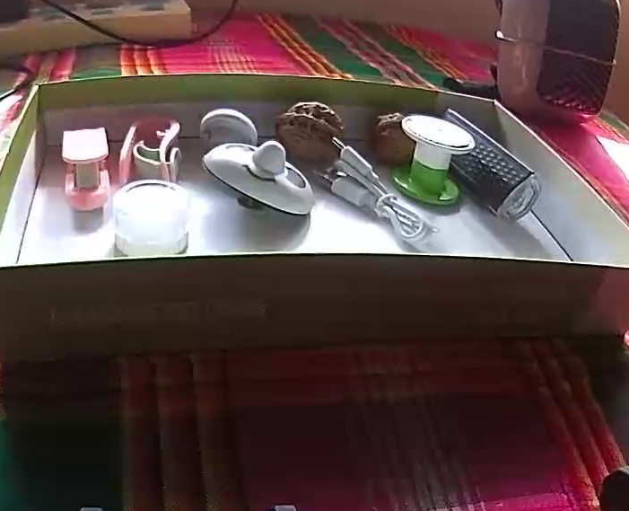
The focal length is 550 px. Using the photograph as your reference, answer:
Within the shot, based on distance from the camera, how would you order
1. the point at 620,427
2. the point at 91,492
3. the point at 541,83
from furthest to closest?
the point at 541,83 > the point at 620,427 > the point at 91,492

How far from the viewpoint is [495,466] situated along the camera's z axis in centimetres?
14.8

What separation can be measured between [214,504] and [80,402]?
0.05m

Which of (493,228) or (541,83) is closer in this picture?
(493,228)

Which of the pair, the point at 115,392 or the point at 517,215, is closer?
the point at 115,392

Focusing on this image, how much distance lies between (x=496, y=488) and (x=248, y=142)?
6.83 inches

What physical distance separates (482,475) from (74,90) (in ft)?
0.76

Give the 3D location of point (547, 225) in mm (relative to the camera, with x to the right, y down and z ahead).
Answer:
(118, -20, 263)

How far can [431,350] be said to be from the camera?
0.18 meters

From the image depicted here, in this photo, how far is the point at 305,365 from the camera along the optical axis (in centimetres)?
16.4

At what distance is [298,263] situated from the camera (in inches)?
5.77

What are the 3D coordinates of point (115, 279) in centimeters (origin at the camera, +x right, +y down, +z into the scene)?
(-5.0, 0.5, 13.4)

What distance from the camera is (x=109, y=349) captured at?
0.15m

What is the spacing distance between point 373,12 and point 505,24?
0.771 ft

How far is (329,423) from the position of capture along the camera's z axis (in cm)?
14.9

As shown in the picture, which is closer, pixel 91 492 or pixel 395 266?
pixel 91 492

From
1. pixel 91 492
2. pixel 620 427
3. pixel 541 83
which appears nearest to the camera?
pixel 91 492

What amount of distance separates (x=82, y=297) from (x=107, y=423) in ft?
0.11

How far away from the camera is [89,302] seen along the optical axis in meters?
0.14

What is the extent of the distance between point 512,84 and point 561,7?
77 mm

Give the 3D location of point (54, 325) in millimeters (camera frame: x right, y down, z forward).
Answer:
(-70, 17, 137)

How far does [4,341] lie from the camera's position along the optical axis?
0.14 metres

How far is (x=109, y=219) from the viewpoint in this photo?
0.669 ft
